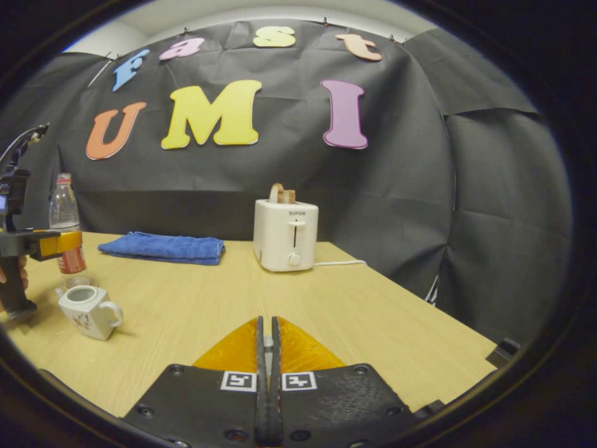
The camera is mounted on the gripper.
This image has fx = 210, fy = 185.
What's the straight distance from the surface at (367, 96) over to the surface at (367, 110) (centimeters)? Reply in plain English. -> Estimated: 7.4cm.
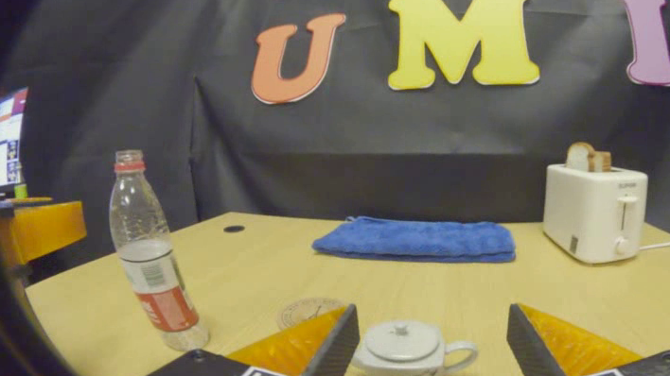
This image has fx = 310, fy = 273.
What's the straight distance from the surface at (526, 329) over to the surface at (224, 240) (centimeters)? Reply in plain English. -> Estimated: 64.4cm.
